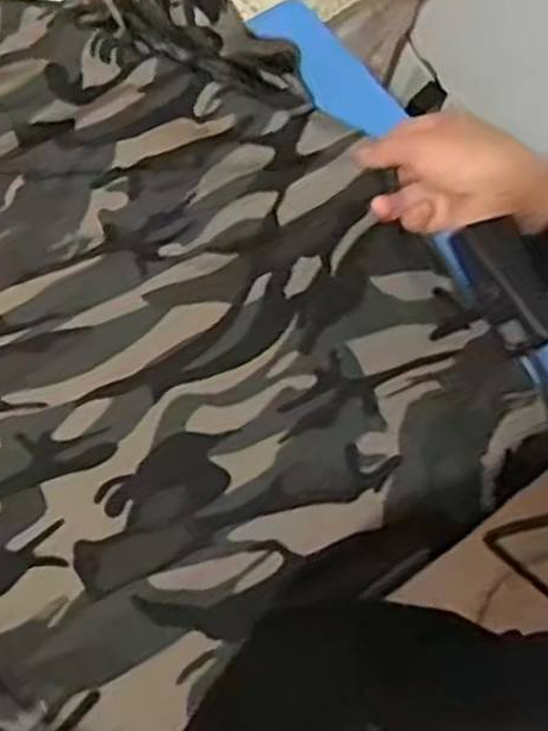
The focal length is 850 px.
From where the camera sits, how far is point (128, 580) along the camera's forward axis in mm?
556

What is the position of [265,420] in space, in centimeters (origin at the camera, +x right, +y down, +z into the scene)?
(-1.0, 3.7, 60.2)

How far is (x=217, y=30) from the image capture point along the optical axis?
679mm

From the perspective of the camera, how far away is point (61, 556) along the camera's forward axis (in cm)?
54.7

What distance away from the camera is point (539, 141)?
1060mm

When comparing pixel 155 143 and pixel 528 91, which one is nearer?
pixel 155 143

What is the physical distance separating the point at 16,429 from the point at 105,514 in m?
0.083

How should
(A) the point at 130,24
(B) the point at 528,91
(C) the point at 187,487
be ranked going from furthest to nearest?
(B) the point at 528,91 → (A) the point at 130,24 → (C) the point at 187,487

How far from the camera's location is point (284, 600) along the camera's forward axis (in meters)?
0.574

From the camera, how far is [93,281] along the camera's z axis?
0.604 meters

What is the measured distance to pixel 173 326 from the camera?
597 mm

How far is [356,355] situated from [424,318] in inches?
2.04

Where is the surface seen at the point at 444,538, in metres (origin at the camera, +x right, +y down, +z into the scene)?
(0.108, 0.113, 0.612)

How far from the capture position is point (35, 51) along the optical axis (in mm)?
648

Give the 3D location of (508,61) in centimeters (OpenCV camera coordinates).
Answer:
(26.3, -35.3, 101.0)

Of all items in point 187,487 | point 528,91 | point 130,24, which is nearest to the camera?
point 187,487

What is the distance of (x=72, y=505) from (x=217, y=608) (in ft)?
0.372

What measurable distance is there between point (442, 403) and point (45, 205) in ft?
1.029

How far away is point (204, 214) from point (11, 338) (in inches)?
6.52

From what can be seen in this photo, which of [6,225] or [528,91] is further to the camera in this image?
[528,91]

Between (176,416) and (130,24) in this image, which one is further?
(130,24)

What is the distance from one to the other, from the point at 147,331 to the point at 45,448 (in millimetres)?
108

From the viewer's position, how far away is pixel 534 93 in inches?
40.06
